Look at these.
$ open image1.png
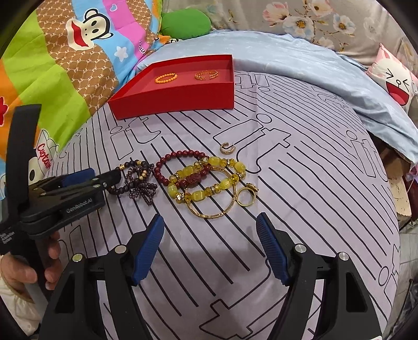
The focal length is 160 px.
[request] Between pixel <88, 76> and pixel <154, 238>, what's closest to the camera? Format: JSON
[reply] {"result": "pixel <154, 238>"}
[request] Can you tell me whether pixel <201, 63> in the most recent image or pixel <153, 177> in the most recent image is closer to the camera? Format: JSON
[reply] {"result": "pixel <153, 177> in the most recent image"}
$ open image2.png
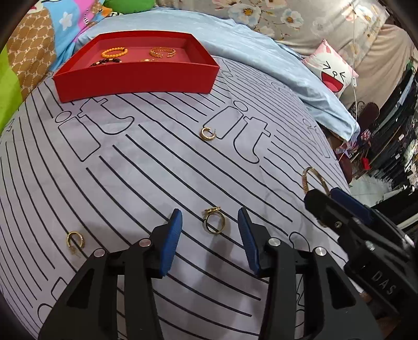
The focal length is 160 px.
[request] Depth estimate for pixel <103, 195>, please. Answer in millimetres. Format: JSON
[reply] {"result_mm": 117}
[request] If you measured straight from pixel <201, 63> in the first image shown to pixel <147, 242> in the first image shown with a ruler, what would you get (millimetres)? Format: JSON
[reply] {"result_mm": 465}
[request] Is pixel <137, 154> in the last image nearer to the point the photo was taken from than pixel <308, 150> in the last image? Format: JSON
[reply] {"result": true}
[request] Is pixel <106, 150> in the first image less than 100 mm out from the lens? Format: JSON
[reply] {"result": false}
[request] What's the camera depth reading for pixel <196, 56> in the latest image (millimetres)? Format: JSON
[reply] {"result_mm": 265}
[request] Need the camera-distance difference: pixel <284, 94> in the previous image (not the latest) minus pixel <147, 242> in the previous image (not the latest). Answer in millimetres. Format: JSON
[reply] {"result_mm": 197}
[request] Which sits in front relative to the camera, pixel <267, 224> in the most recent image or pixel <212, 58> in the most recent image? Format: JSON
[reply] {"result": "pixel <267, 224> in the most recent image"}
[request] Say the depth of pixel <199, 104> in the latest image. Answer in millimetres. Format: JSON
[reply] {"result_mm": 213}
